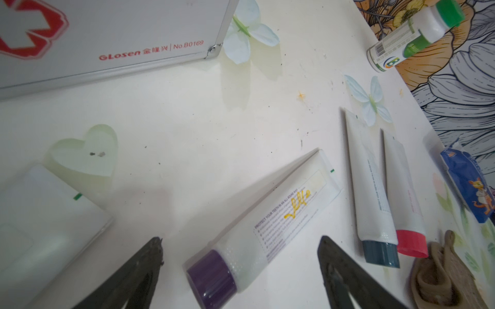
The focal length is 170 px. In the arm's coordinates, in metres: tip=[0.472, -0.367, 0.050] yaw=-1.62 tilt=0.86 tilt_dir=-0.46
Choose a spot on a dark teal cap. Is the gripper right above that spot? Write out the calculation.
Dark teal cap: pixel (381, 254)
Going straight down, the gripper lands at: (228, 241)
Offset right in the picture ≈ 0.154 m
Offset up in the picture ≈ -0.021 m
Picture right, in the arm's axes = (cos(yaw), sin(yaw)) = (cos(-1.62), sin(-1.62)) = (-0.049, -0.999)
Picture up, in the arm's axes = (-sin(yaw), cos(yaw)) = (0.999, -0.049)
Move = offset right × picture right + offset up × picture up = 0.154 × (-0.049, -0.999) + (-0.021) × (0.999, -0.049) = (-0.029, -0.153) m
Goal = tip + move = (0.472, -0.367) + (-0.029, -0.153) = (0.443, -0.520) m
Length of the move = √((-0.029)² + (-0.153)²) = 0.156 m
Lined up (within 0.02 m)? 0.156 ≥ 0.02, so no
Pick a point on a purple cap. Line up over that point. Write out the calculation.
Purple cap: pixel (212, 279)
Going straight down, the gripper lands at: (228, 241)
Offset right in the picture ≈ -0.012 m
Offset up in the picture ≈ -0.018 m
Picture right, in the arm's axes = (cos(yaw), sin(yaw)) = (cos(-1.62), sin(-1.62)) = (-0.049, -0.999)
Picture up, in the arm's axes = (-sin(yaw), cos(yaw)) = (0.999, -0.049)
Move = offset right × picture right + offset up × picture up = -0.012 × (-0.049, -0.999) + (-0.018) × (0.999, -0.049) = (-0.017, 0.013) m
Goal = tip + move = (0.472, -0.367) + (-0.017, 0.013) = (0.455, -0.354) m
Length of the move = √((-0.017)² + 0.013²) = 0.021 m
Lined up before moving (within 0.02 m)? 0.021 ≥ 0.02, so no
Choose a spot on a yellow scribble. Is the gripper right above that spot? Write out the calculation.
Yellow scribble: pixel (298, 205)
Going straight down, the gripper lands at: (228, 241)
Offset right in the picture ≈ 0.066 m
Offset up in the picture ≈ 0.021 m
Picture right, in the arm's axes = (cos(yaw), sin(yaw)) = (cos(-1.62), sin(-1.62)) = (-0.049, -0.999)
Picture up, in the arm's axes = (-sin(yaw), cos(yaw)) = (0.999, -0.049)
Move = offset right × picture right + offset up × picture up = 0.066 × (-0.049, -0.999) + 0.021 × (0.999, -0.049) = (0.018, -0.067) m
Goal = tip + move = (0.472, -0.367) + (0.018, -0.067) = (0.490, -0.434) m
Length of the move = √(0.018² + (-0.067)²) = 0.069 m
Lined up (within 0.02 m)? 0.069 ≥ 0.02, so no
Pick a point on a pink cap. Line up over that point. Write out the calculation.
Pink cap: pixel (411, 244)
Going straight down, the gripper lands at: (228, 241)
Offset right in the picture ≈ 0.213 m
Offset up in the picture ≈ -0.018 m
Picture right, in the arm's axes = (cos(yaw), sin(yaw)) = (cos(-1.62), sin(-1.62)) = (-0.049, -0.999)
Picture up, in the arm's axes = (-sin(yaw), cos(yaw)) = (0.999, -0.049)
Move = offset right × picture right + offset up × picture up = 0.213 × (-0.049, -0.999) + (-0.018) × (0.999, -0.049) = (-0.028, -0.212) m
Goal = tip + move = (0.472, -0.367) + (-0.028, -0.212) = (0.444, -0.579) m
Length of the move = √((-0.028)² + (-0.212)²) = 0.214 m
Lined up before moving (within 0.02 m)? 0.214 ≥ 0.02, so no
